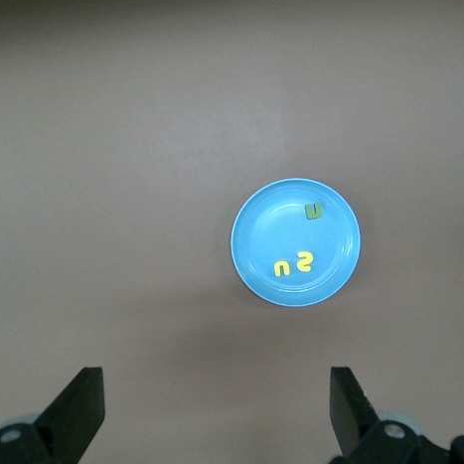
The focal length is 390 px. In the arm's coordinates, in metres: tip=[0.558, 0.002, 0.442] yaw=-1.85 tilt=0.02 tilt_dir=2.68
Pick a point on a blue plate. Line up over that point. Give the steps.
Blue plate: at (264, 220)
Spot straight below the gripper: (237, 240)
Gap right in the picture ≈ 0.043 m
Gap up in the picture ≈ 0.030 m
Picture right, in the arm's axes = (cos(yaw), sin(yaw)) = (cos(-1.85), sin(-1.85)) = (-0.276, -0.961)
Picture up, in the arm's axes = (-sin(yaw), cos(yaw)) = (0.961, -0.276)
Move = gap right × picture right + gap up × picture up = 0.043 × (-0.276, -0.961) + 0.030 × (0.961, -0.276) = (0.017, -0.050) m
New position = tip + move = (0.558, 0.002) + (0.017, -0.050) = (0.575, -0.048) m
Length of the move = √(0.017² + (-0.050)²) = 0.053 m
Lined up before the move (within 0.02 m)? 0.053 ≥ 0.02, so no
